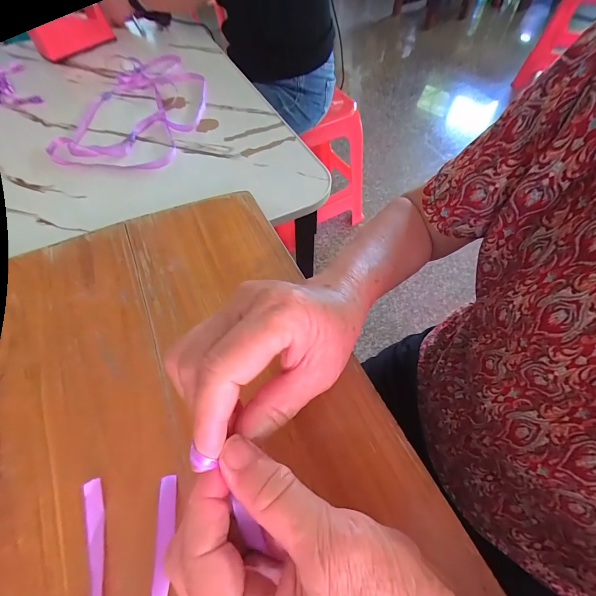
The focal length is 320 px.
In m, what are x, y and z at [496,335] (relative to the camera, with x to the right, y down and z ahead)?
(0.185, 0.035, 0.297)

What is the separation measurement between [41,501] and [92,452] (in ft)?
0.126

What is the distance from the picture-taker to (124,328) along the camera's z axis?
272mm

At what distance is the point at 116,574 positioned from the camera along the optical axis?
18.6cm

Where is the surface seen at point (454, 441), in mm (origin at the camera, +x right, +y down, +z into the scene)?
(170, 156, 347)

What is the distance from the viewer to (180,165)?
48.8 cm

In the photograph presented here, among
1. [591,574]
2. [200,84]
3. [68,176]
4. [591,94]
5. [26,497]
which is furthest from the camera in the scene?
[200,84]

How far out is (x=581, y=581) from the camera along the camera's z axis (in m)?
0.257

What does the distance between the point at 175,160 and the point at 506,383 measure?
20.14 inches

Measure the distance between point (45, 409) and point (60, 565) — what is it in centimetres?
10.2

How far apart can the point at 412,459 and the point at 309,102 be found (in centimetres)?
93.0

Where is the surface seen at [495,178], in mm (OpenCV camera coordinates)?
(153, -92, 246)

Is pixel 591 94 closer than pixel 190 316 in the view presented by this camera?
Yes

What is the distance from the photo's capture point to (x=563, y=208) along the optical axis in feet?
0.743

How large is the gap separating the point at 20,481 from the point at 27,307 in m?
0.148

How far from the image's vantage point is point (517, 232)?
0.257 metres

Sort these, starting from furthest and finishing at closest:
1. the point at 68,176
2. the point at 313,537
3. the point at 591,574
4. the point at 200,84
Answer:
1. the point at 200,84
2. the point at 68,176
3. the point at 591,574
4. the point at 313,537

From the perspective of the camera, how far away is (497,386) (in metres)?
0.287

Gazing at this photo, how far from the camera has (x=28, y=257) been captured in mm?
319

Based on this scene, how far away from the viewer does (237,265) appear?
1.029ft

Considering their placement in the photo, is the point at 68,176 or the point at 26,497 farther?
the point at 68,176

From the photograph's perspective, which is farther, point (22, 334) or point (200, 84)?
point (200, 84)

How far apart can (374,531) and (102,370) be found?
226 millimetres
